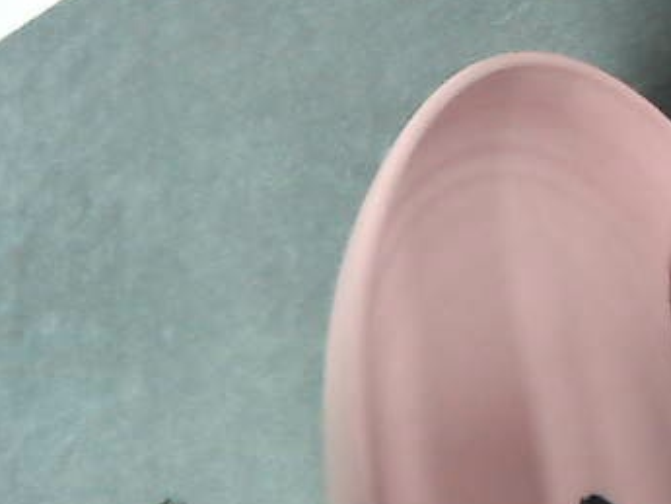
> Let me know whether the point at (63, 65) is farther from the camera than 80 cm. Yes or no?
no
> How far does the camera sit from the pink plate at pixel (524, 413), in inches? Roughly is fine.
8 in
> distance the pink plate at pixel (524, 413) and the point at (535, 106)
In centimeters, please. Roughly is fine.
8 cm
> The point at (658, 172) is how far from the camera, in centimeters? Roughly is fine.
25 cm
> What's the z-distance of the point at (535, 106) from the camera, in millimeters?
225 mm
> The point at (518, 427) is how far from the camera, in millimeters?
207 mm
